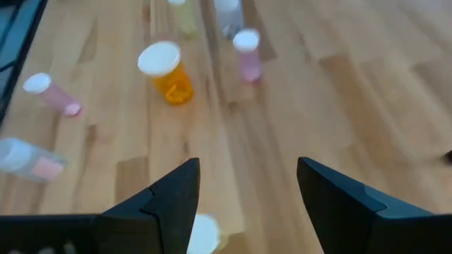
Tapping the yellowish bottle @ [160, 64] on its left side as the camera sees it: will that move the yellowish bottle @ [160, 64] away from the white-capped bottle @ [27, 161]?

Yes

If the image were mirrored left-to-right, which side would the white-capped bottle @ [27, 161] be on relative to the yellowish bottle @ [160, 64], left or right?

Right

